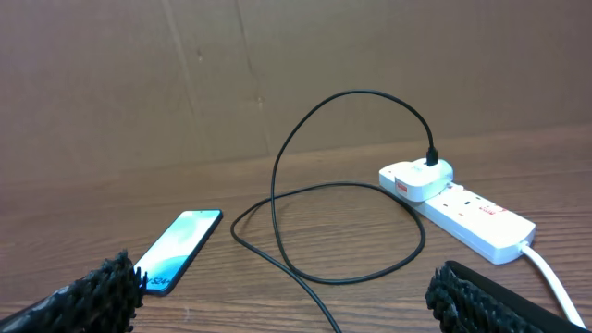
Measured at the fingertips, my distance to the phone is three hundred forty-eight millimetres.
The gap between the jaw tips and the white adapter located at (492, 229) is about two hundred ninety-five millimetres.
